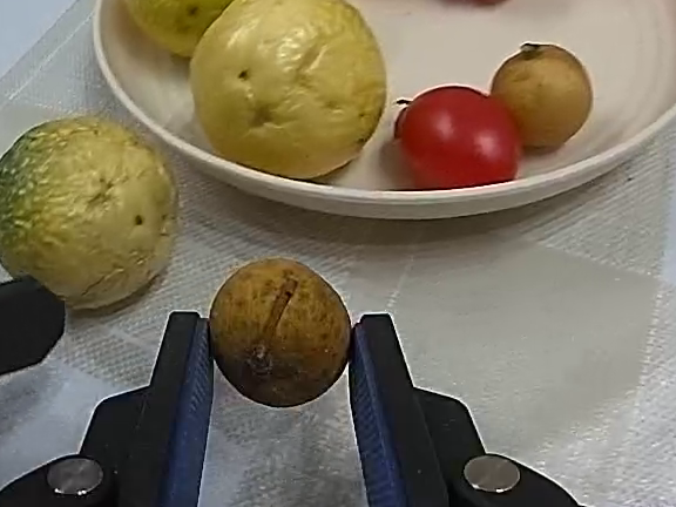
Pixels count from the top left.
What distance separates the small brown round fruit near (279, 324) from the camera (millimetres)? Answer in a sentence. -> From the lens, the small brown round fruit near (279, 324) is about 115 mm away.
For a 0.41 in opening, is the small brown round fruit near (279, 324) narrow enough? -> No
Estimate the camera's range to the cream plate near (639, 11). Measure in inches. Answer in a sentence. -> The cream plate near (639, 11) is at a depth of 8.5 in.
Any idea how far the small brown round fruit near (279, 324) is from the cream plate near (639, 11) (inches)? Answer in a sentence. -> The small brown round fruit near (279, 324) and the cream plate near (639, 11) are 6.9 in apart.
